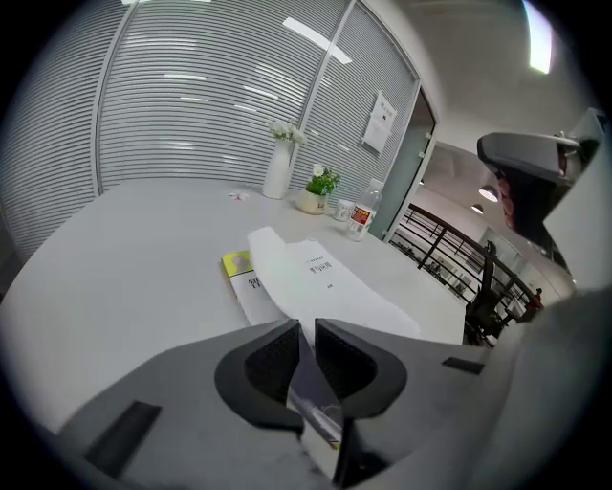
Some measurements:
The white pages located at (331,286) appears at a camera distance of 8.4 in.
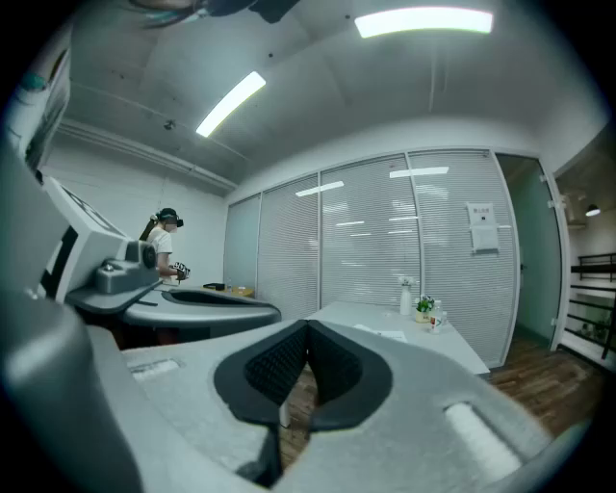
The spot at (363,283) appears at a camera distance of 57.6 in.
